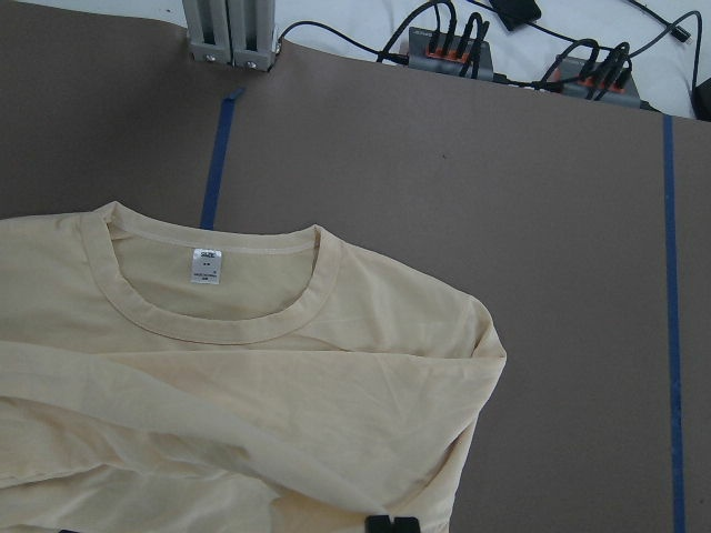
In this image, is pixel (51,509) over 560 millimeters away from the camera? Answer yes or no. no
depth of pixel (624,436) about 417 millimeters
What's the distance from my viewpoint to pixel (58,146)? about 392 millimeters
Depth-wise, which is further back, pixel (639,16) or pixel (20,310)? pixel (639,16)
Could you estimate how far pixel (663,421) is from the camera? about 425 millimeters
What is the depth value of pixel (280,415)? about 377 millimeters
